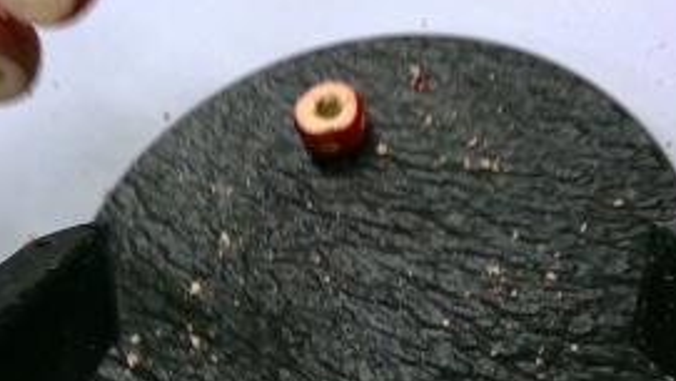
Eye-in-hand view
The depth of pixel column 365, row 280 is 185mm.
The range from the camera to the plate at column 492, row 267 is 175mm.
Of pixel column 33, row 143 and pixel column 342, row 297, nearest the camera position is pixel column 342, row 297.
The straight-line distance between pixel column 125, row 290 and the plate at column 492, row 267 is 131mm.
